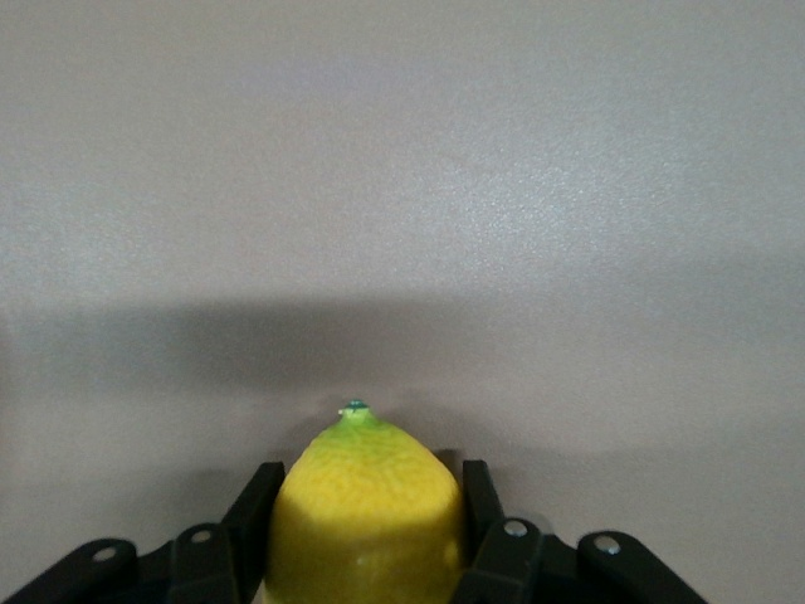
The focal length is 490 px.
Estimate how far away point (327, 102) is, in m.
0.158
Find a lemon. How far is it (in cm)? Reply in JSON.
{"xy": [367, 516], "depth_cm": 12.1}
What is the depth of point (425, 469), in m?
0.135
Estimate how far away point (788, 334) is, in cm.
16.1
